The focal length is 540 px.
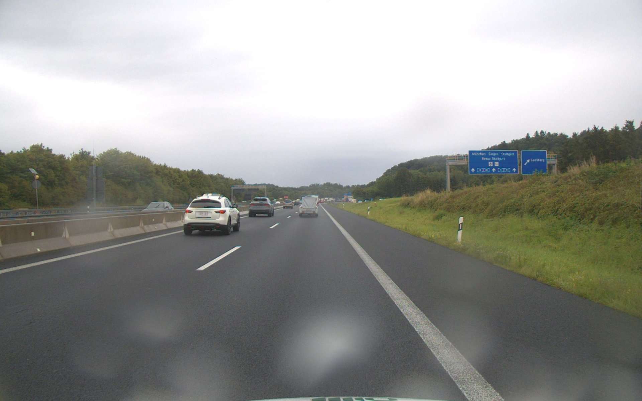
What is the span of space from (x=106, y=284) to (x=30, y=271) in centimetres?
286

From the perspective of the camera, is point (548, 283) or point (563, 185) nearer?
point (548, 283)

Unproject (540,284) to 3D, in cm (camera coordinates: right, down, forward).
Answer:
(402, 157, 1015)

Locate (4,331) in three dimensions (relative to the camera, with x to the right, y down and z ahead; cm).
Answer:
(-372, 148, 624)

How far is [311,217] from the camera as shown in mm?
48321

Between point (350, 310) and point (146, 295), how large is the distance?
3.44 metres

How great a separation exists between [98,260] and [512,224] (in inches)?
649

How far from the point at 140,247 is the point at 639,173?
54.4 ft

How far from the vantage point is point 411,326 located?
655 centimetres

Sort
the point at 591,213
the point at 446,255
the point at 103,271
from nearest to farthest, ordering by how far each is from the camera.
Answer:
the point at 103,271 → the point at 446,255 → the point at 591,213

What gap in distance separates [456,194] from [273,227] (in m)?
16.6

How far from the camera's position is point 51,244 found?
15.2 m

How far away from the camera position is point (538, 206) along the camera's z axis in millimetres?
22890

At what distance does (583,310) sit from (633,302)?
39.7 inches

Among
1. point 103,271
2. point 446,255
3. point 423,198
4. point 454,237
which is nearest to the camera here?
point 103,271

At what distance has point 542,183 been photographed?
26787 millimetres

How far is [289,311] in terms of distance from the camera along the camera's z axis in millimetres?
7491

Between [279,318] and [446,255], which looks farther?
[446,255]

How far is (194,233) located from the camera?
24750mm

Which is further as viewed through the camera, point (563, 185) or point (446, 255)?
point (563, 185)

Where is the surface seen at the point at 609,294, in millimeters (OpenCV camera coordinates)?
(4651, 1526, 8877)

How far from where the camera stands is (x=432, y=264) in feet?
44.2

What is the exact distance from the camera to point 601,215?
1739 cm
